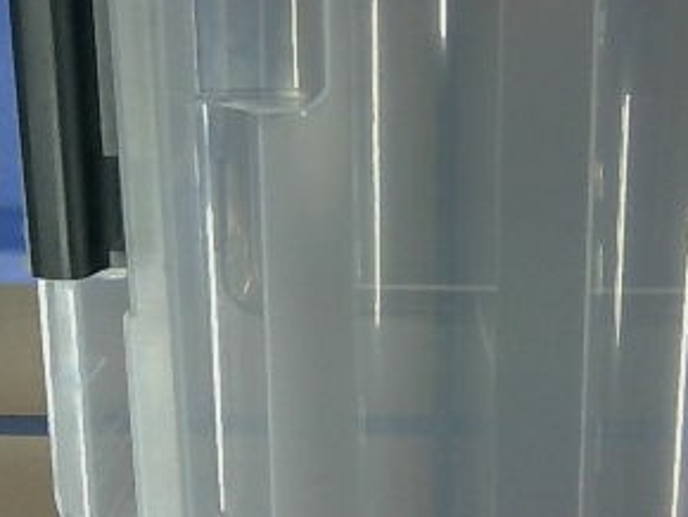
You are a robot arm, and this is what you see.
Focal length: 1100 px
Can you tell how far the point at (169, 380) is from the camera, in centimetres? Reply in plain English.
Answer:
Roughly 30.3 centimeters.
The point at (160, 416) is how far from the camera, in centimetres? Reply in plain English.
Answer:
It's roughly 30.8 centimeters from the lens.
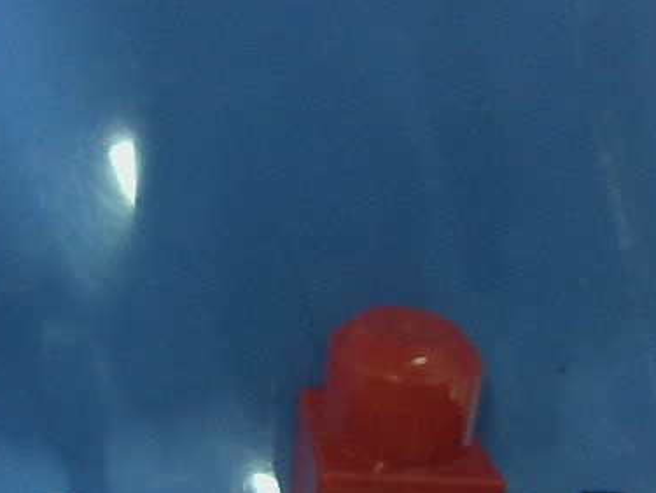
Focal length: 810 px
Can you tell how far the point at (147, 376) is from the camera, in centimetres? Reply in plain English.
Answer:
Roughly 15.4 centimeters.
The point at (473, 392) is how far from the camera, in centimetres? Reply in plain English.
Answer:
It's roughly 14.4 centimeters from the lens.
